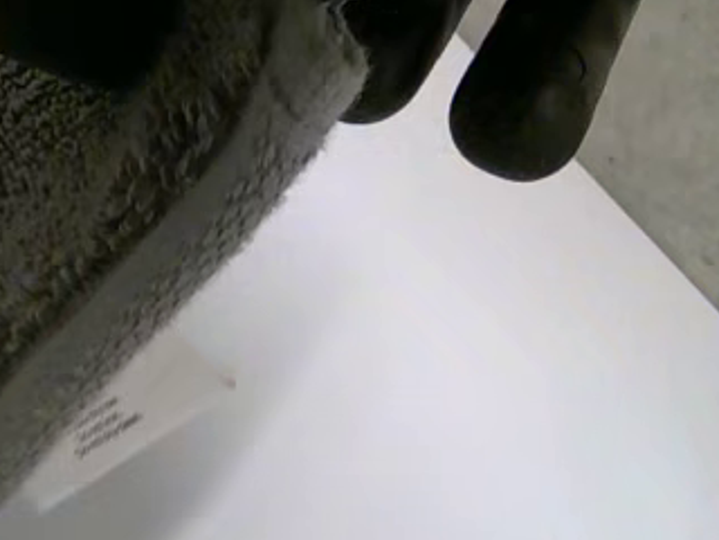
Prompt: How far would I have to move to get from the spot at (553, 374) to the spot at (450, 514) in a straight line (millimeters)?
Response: 133 millimeters

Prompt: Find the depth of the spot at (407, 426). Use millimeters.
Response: 357 millimeters

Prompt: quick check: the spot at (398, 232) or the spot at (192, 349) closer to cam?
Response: the spot at (192, 349)

